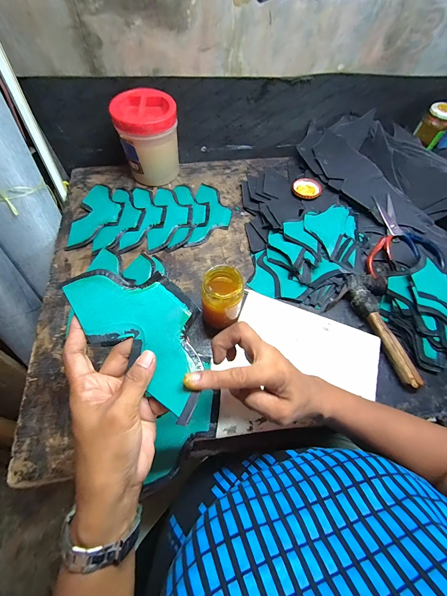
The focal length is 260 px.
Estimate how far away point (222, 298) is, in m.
0.361
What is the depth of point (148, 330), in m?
0.239
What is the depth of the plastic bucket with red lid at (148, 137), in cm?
54.5
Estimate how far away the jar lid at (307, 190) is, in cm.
56.5
